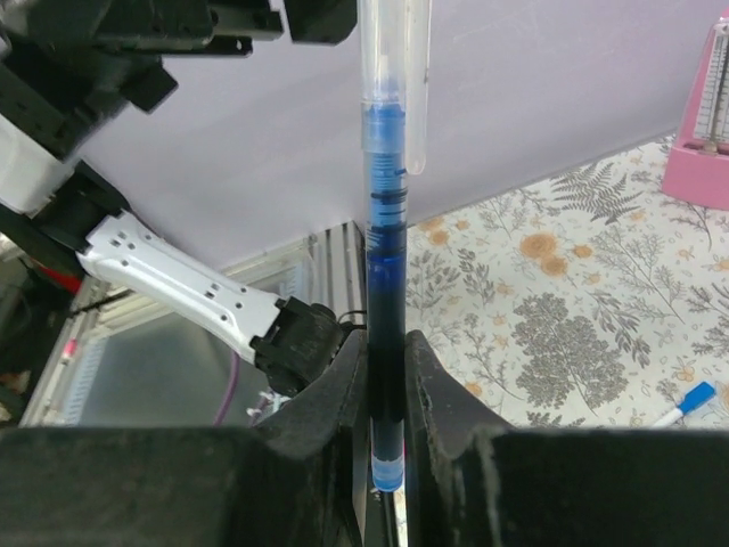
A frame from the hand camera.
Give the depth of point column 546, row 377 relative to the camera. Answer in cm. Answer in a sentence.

The distance from the camera to point column 546, row 377 is 49.9 cm.

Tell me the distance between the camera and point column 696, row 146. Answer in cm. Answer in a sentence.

The depth of point column 696, row 146 is 53.3 cm.

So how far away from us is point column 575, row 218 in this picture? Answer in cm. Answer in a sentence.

Seen from the camera, point column 575, row 218 lies at a depth of 62.1 cm.

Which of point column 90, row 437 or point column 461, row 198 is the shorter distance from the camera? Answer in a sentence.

Of point column 461, row 198 and point column 90, row 437, the one nearer the lens is point column 90, row 437.

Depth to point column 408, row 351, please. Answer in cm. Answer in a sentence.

The estimated depth of point column 408, row 351 from the camera is 11.9 cm.

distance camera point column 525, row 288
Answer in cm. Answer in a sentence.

Judging by eye, point column 525, row 288 is 58.2 cm from the camera.

